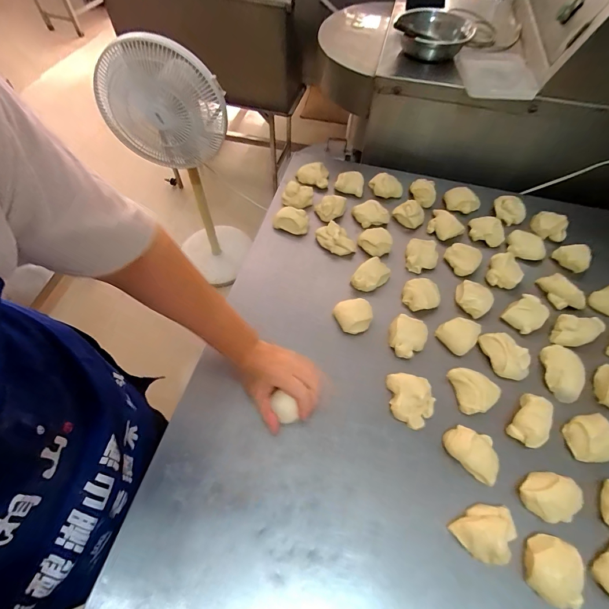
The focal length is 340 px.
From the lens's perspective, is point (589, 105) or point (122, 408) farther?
point (589, 105)

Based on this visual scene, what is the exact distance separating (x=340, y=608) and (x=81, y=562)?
0.37m

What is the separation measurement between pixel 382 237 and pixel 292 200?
8.15 inches

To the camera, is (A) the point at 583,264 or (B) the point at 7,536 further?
(A) the point at 583,264

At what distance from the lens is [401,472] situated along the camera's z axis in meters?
0.46

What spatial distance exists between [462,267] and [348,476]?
415mm

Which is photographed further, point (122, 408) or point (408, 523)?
point (122, 408)

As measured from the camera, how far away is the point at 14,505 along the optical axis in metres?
0.35

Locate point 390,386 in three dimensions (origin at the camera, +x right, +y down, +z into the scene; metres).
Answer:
(0.129, 0.123, 0.508)

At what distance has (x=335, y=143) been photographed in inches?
48.82

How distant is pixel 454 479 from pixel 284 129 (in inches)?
74.30

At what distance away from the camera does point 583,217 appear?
0.74 m

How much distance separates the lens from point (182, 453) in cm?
46.5

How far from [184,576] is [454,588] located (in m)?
0.32

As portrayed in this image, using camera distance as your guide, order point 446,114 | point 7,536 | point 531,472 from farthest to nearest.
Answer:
point 446,114, point 531,472, point 7,536

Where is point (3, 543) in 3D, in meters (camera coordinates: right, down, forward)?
(-0.320, 0.254, 0.360)

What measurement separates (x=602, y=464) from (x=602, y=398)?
0.09 metres

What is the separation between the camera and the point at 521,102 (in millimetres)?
646

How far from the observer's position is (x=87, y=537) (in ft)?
1.54

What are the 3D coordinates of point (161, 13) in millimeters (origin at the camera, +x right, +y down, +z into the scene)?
(-536, -1093, 1276)

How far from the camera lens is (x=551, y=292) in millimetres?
602

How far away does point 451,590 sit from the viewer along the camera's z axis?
15.87 inches

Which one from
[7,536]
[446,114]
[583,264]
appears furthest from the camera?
[446,114]
